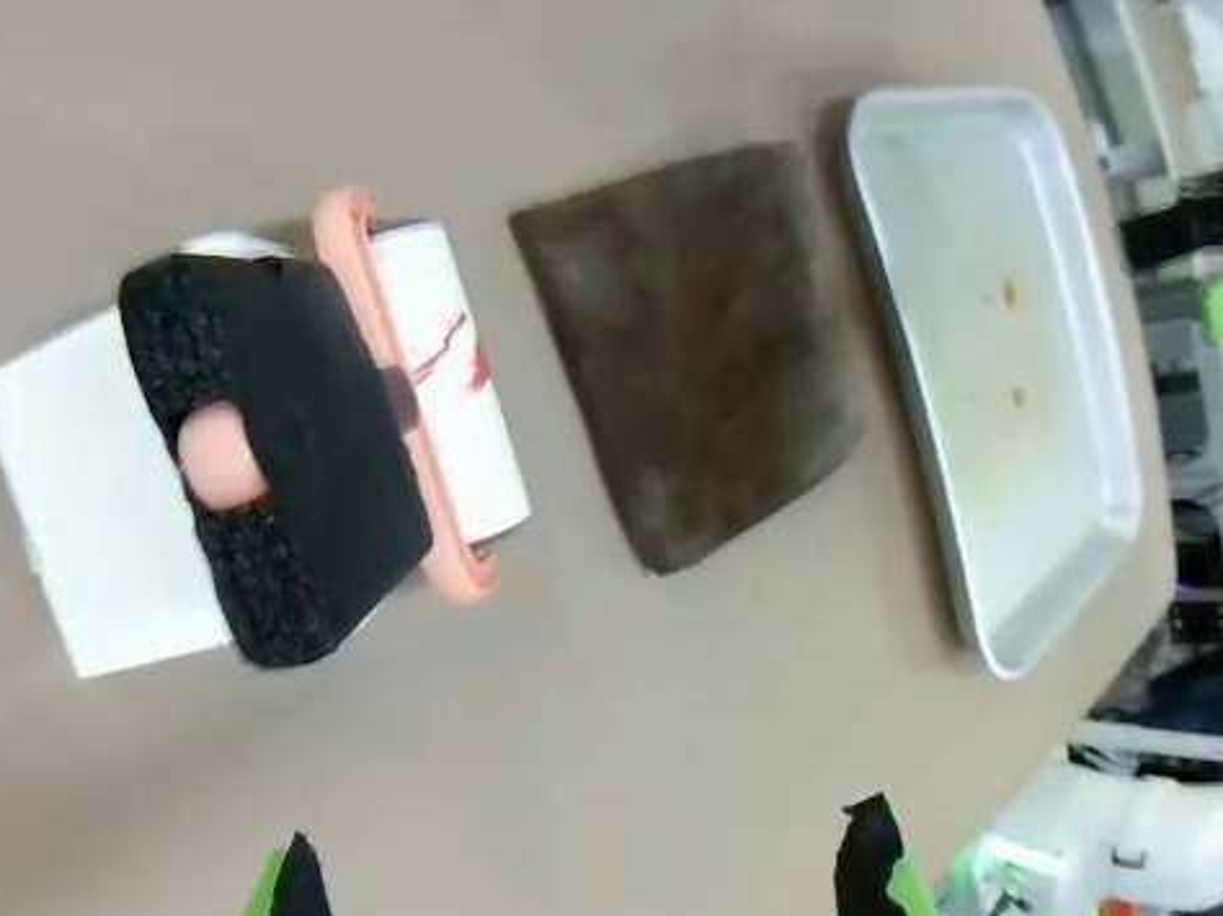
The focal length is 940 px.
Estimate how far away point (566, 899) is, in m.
0.385
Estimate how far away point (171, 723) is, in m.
0.303
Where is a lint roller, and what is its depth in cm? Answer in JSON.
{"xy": [401, 279], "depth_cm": 28.2}
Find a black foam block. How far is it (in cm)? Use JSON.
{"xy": [256, 336], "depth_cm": 17.5}
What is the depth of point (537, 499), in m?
0.376
